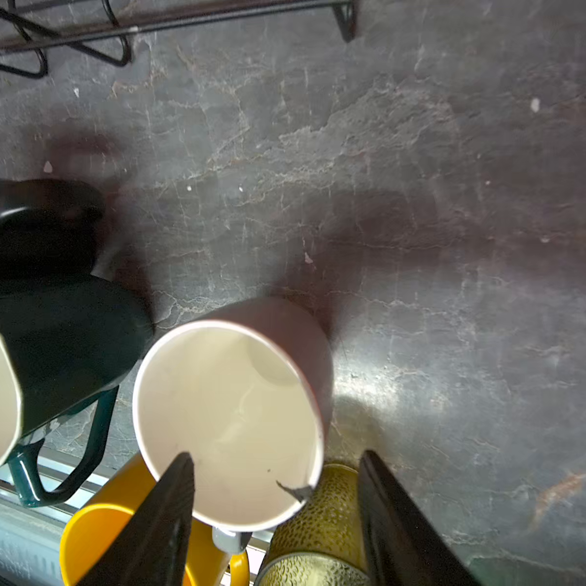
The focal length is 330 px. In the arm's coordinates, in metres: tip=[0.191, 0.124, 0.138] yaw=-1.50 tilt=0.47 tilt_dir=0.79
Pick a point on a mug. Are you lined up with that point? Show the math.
Mug: at (9, 352)
Spot straight below the gripper: (329, 343)
Gap right in the image ≈ -0.121 m
Gap up in the image ≈ 0.018 m, after correcting for the viewing angle (in raw pixels, the point is below the landing spot)
Image right, in the arm's axes = (cos(yaw), sin(yaw)) = (cos(-1.50), sin(-1.50)) = (0.071, -0.997)
Image up, in the arm's axes = (-sin(yaw), cos(yaw)) = (0.997, 0.071)
Move = gap right * image right + gap up * image up = -0.121 * (0.071, -0.997) + 0.018 * (0.997, 0.071) = (0.009, 0.122) m
New position = tip + move = (0.191, 0.124) + (0.009, 0.122) = (0.200, 0.246) m
Distance to move = sqrt(0.009^2 + 0.122^2) = 0.122 m
Lined up (within 0.02 m)? 0.122 >= 0.02, so no
